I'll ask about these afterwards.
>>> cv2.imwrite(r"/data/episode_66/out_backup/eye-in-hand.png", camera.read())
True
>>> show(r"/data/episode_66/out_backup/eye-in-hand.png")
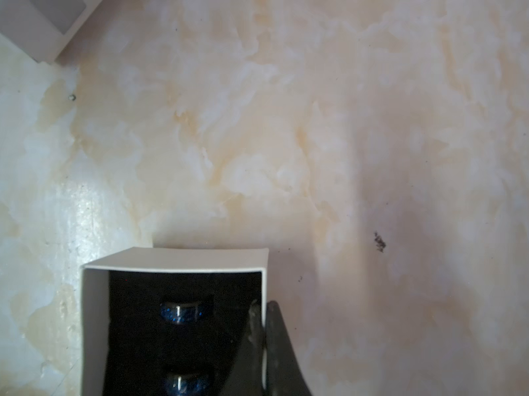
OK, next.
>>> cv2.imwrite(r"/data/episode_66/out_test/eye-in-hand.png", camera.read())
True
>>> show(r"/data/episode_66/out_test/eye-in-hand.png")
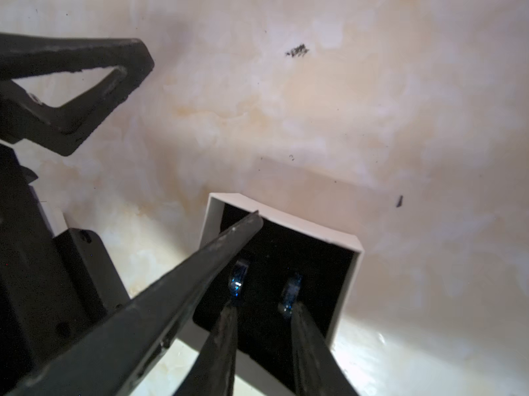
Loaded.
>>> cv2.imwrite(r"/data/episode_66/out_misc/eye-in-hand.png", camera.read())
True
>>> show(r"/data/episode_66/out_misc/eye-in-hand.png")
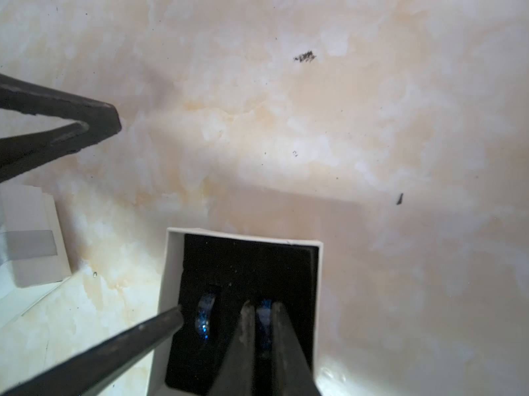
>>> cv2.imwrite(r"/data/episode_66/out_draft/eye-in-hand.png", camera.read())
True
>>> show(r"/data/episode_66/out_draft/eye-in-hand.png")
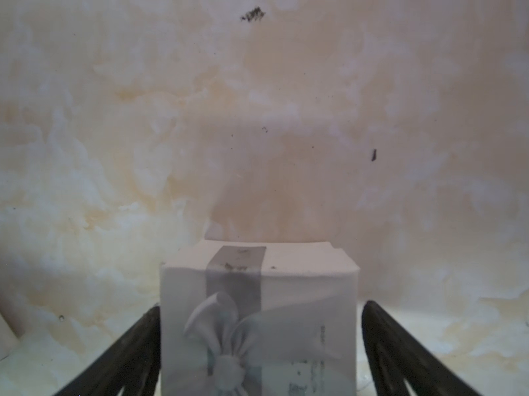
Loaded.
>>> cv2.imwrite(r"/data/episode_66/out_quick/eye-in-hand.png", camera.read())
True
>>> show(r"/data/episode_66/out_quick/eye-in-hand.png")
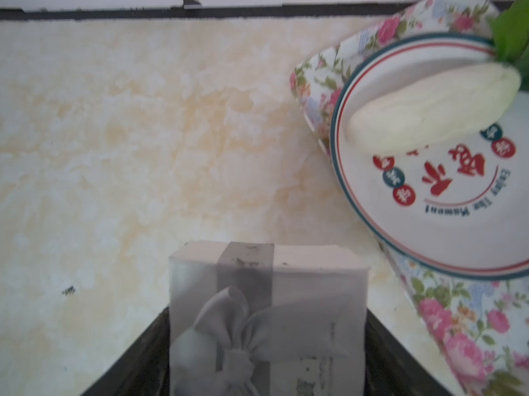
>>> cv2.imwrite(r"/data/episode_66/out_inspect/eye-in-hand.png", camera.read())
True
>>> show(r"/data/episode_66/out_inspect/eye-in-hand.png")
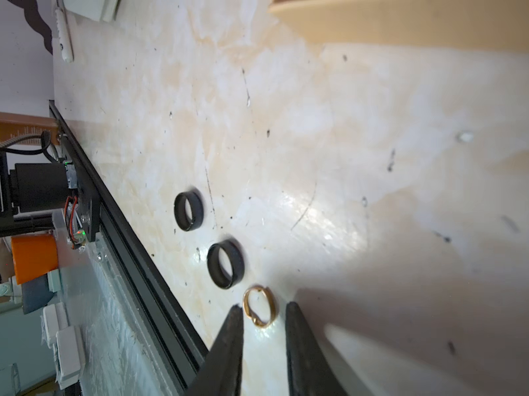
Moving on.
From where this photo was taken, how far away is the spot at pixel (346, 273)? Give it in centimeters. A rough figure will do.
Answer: approx. 8 centimetres
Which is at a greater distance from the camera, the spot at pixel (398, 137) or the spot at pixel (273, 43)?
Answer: the spot at pixel (273, 43)
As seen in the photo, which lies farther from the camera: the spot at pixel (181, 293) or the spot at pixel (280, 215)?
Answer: the spot at pixel (181, 293)
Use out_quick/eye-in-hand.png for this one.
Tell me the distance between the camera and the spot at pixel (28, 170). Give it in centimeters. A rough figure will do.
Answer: approx. 24 centimetres
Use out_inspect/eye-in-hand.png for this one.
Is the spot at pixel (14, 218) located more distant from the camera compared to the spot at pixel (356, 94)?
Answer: yes
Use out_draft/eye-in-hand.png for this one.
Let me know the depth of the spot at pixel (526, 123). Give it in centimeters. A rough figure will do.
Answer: approx. 11 centimetres
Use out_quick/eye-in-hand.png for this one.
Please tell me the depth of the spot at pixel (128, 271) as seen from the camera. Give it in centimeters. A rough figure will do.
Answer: approx. 21 centimetres
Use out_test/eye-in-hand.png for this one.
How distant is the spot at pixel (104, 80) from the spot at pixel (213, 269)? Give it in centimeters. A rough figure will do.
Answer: approx. 11 centimetres
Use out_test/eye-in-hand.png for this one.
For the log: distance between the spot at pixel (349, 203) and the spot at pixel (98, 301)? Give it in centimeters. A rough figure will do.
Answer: approx. 13 centimetres
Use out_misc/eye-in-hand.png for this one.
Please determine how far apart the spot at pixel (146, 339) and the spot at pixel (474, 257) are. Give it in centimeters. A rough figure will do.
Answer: approx. 14 centimetres
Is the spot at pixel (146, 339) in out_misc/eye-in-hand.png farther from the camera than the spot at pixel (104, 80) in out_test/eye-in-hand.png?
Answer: no
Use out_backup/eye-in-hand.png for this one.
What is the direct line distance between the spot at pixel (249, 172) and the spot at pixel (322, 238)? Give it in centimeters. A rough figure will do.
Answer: approx. 6 centimetres
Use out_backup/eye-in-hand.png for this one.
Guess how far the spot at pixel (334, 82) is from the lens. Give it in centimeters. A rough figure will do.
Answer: approx. 15 centimetres
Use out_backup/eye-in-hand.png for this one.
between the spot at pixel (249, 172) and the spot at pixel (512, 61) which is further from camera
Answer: the spot at pixel (512, 61)
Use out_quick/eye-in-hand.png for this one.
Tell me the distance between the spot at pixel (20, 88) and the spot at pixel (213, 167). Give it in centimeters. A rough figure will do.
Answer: approx. 26 centimetres
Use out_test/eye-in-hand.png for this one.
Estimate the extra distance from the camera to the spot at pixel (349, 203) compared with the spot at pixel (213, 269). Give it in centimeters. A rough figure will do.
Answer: approx. 4 centimetres
